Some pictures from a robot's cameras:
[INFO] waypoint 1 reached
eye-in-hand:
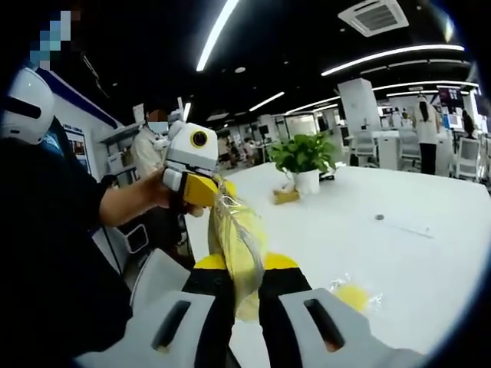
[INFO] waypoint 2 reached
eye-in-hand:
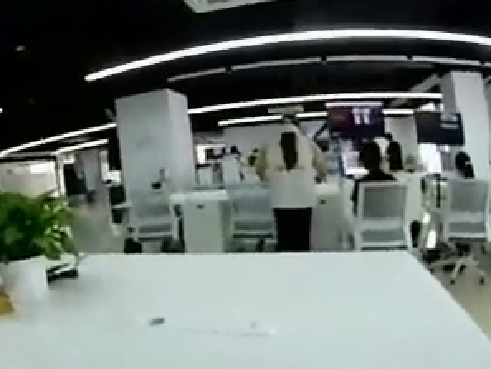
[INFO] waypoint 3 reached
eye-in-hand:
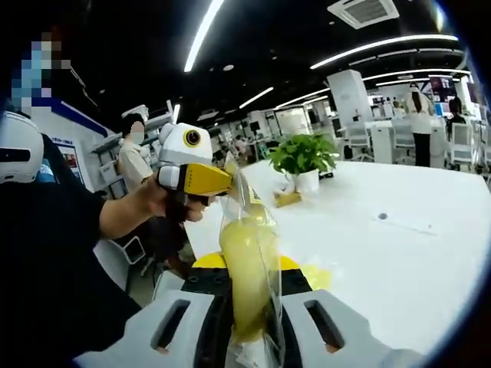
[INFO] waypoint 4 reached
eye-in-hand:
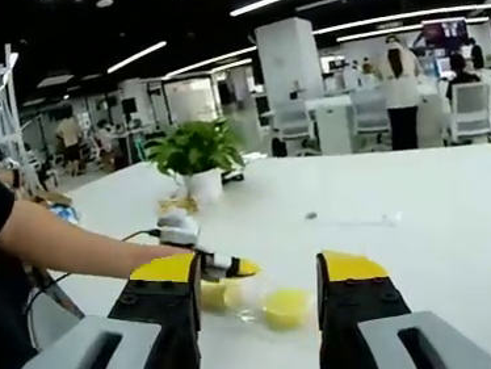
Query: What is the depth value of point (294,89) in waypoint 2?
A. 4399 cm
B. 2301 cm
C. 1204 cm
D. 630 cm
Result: D
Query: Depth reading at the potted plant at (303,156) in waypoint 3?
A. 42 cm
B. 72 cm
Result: B
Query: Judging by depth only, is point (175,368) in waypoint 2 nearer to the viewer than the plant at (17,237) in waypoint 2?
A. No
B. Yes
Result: B
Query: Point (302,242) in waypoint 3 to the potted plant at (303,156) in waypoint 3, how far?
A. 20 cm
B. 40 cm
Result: B
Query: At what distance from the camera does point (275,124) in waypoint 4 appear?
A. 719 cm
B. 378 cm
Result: B
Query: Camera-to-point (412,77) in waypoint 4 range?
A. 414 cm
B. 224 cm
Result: B
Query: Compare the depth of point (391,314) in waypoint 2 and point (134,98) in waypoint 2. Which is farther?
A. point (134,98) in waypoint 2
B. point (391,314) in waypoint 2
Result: A
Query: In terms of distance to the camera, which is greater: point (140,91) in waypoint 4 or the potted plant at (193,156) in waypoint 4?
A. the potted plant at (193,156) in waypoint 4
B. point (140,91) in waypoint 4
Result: B
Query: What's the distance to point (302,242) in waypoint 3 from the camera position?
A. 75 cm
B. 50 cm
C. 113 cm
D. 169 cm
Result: B
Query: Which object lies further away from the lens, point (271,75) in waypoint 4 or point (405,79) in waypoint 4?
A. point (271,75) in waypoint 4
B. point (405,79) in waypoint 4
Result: A
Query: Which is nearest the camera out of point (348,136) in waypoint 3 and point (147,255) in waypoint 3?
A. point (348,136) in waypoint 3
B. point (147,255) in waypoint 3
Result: B
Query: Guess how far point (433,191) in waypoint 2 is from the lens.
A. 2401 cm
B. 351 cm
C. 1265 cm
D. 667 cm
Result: B
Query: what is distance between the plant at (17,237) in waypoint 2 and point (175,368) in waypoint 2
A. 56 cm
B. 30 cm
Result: A
